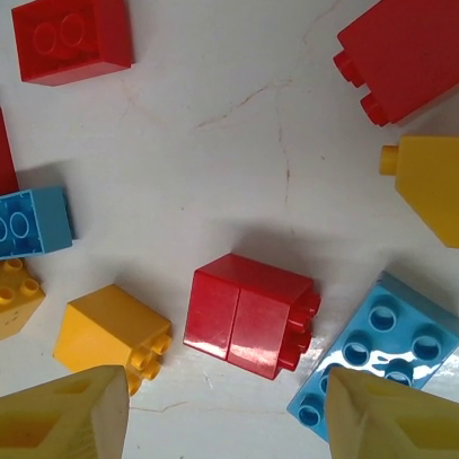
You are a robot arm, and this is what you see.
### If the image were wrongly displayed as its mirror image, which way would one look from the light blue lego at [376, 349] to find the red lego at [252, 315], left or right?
right

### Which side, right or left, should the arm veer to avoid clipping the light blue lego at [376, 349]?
left

